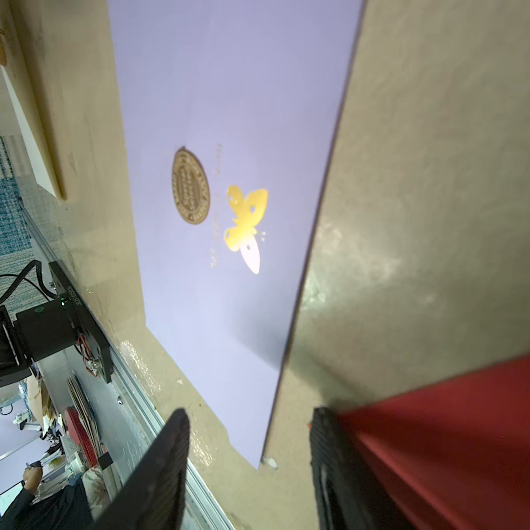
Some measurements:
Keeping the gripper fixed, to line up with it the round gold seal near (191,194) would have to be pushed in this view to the right.
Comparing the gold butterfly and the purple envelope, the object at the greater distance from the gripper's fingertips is the purple envelope.
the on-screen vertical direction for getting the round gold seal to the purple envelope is up
